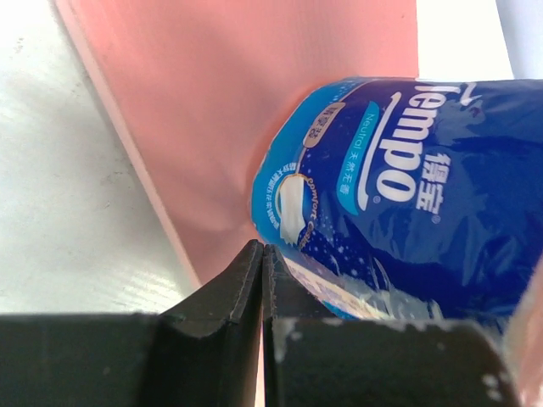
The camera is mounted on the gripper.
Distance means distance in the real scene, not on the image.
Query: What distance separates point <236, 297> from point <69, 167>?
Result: 3.8 inches.
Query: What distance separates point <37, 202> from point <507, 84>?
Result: 6.7 inches.
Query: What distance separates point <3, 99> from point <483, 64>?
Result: 14.5 inches.
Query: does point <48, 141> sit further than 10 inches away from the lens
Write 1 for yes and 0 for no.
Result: 0
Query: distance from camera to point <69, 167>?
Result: 5.6 inches.
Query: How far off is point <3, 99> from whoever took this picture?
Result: 4.9 inches.
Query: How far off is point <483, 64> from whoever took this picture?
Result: 13.2 inches.
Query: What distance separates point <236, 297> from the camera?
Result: 3.5 inches.
